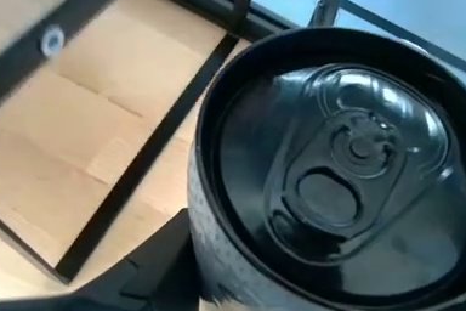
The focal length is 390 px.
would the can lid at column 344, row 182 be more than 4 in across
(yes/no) no
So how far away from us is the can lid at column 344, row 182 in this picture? I'd say 70 mm.
